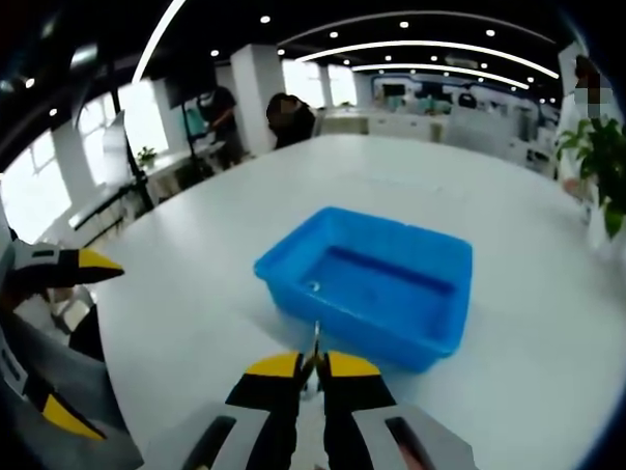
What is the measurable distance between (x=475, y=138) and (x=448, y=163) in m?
0.93

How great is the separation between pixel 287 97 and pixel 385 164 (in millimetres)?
1224

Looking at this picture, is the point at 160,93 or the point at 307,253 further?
the point at 160,93

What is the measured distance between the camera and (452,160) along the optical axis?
57.7 centimetres

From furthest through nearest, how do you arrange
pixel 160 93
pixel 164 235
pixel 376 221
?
pixel 160 93
pixel 164 235
pixel 376 221

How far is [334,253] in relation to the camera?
0.856 ft

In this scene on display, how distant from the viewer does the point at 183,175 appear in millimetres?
2105

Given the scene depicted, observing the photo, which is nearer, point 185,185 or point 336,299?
point 336,299

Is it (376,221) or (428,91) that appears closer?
(376,221)

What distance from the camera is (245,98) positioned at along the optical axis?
321.1cm

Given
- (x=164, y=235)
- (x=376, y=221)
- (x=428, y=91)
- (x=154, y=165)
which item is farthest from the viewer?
(x=428, y=91)

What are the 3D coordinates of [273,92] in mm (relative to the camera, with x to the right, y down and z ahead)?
(-691, -2509, 3247)

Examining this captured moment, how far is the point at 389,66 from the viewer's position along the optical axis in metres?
4.11

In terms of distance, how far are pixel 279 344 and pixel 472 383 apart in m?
0.17

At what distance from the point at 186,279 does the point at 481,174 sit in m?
0.71

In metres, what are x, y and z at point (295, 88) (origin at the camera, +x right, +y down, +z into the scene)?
(-0.374, -3.289, 4.144)

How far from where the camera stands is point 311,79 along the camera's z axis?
4338 millimetres

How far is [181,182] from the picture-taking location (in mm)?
2216

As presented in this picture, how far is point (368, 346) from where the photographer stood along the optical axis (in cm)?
15.0

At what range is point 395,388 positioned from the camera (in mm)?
128

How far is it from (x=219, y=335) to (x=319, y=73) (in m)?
5.92

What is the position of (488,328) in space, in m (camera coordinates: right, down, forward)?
(0.169, 0.087, 0.147)

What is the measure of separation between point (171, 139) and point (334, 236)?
434.0 centimetres
